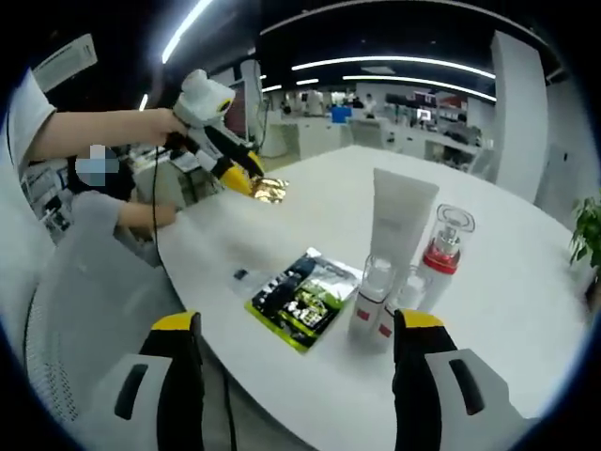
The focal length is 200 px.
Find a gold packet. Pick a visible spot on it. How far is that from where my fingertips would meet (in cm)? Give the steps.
Where the fingertips would meet: pixel (313, 308), depth ≈ 12.8 cm
Gold packet: pixel (268, 190), depth ≈ 29.9 cm
Ahead = object depth − fingertip depth = 29.9 − 12.8 = 17.1 cm
Right of the fingertips ≈ -5.6 cm
Down from the fingertips ≈ -11.1 cm
Distance = √(ahead² + right² + down²) = √(17.1² + (-5.6)² + (-11.1)²) = 21.1 cm
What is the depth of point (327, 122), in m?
2.70
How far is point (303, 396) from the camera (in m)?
0.16
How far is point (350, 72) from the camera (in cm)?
389.3
